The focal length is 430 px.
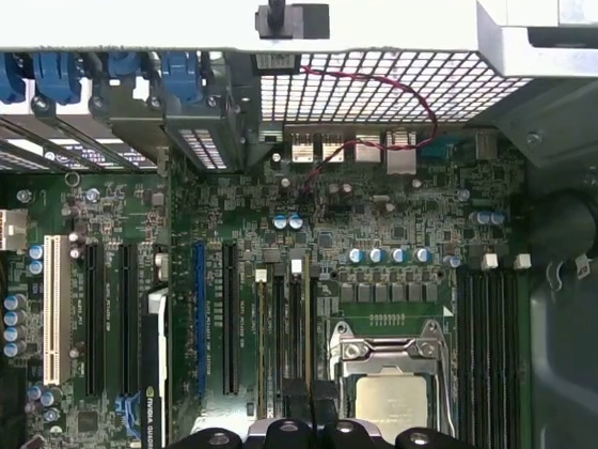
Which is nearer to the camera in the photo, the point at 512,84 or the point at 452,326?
the point at 512,84

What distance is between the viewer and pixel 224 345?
249mm

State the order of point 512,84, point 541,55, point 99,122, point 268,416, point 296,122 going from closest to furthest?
1. point 541,55
2. point 99,122
3. point 512,84
4. point 296,122
5. point 268,416

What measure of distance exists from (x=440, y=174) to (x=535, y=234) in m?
0.068

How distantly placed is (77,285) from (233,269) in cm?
9.6

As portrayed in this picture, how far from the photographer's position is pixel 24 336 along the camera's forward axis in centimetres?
24.2

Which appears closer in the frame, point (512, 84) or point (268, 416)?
point (512, 84)

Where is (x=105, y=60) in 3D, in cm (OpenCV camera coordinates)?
(-6.6, -5.6, 14.2)

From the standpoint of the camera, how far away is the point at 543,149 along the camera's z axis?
0.684 ft

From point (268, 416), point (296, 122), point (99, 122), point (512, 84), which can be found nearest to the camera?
point (99, 122)

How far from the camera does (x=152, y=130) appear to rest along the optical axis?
0.162 meters

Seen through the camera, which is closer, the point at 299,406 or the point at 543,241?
the point at 299,406

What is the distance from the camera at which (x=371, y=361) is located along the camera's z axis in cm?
25.4

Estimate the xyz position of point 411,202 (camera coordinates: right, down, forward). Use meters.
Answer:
(0.070, -0.014, 0.267)

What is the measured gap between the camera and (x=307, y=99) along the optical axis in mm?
194

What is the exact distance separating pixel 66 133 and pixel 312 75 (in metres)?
0.102

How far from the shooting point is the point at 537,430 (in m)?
0.260

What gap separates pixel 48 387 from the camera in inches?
9.52

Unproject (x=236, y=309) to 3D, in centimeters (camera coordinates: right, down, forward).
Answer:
(-3.7, 5.1, 25.1)

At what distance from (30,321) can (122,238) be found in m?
0.074

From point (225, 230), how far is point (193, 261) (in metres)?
0.033

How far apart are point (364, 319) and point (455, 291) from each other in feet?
0.196

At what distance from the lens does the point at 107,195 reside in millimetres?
254
